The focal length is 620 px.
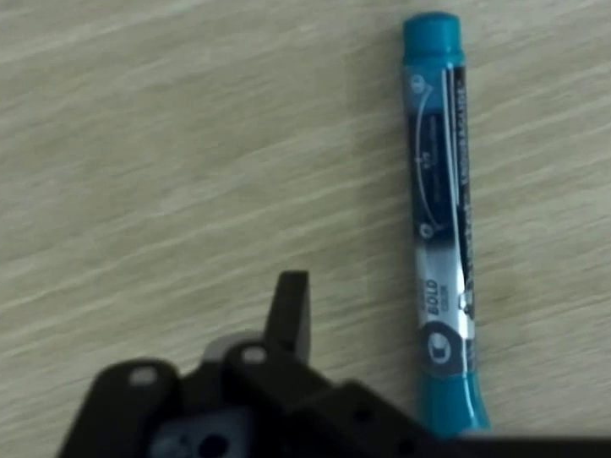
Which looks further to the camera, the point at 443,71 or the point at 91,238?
the point at 91,238

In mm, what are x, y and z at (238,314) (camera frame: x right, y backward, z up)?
(-19, -183, -25)

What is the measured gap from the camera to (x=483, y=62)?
15.8 cm

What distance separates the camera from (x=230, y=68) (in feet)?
0.52

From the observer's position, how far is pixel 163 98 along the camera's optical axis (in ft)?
0.53

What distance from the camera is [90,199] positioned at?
0.565 ft

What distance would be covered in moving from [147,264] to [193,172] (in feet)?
0.10

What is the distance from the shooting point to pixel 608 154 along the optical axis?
16.5cm

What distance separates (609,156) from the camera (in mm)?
165

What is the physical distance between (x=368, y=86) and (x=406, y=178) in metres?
0.03

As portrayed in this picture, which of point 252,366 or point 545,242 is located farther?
point 545,242

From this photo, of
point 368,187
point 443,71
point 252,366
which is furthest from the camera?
point 368,187

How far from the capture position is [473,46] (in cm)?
15.7

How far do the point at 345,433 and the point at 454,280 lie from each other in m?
0.09

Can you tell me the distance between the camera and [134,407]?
0.10 meters

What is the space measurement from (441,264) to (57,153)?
105 mm

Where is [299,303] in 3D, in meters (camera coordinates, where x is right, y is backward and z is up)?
(-0.001, -0.138, -0.017)
